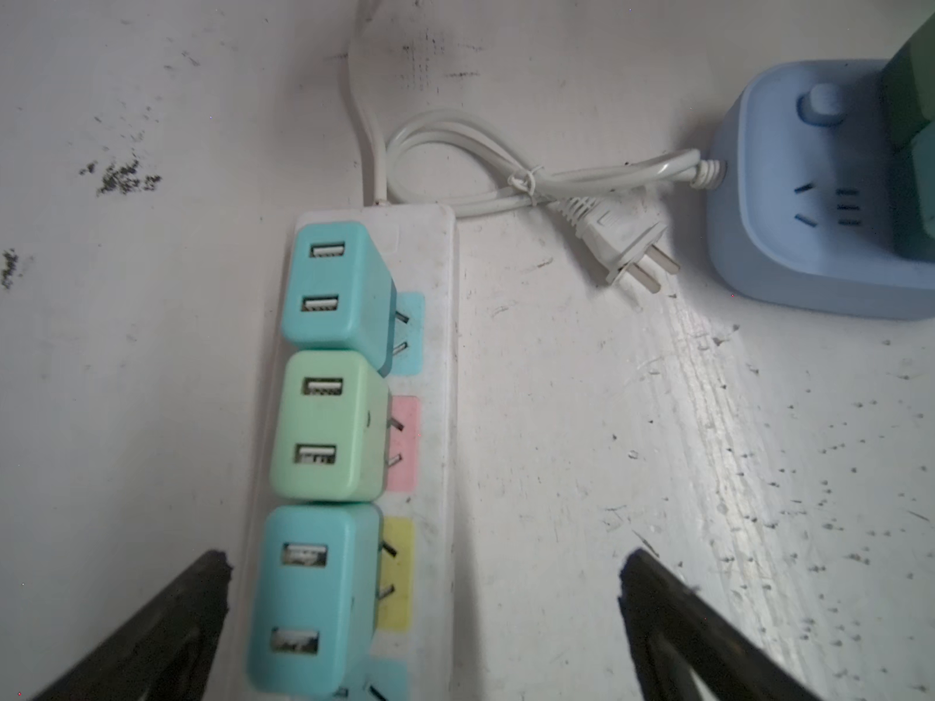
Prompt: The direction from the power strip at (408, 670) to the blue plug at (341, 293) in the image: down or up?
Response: Up

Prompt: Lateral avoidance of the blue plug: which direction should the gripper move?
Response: Right

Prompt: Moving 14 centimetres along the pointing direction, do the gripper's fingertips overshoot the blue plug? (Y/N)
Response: Y

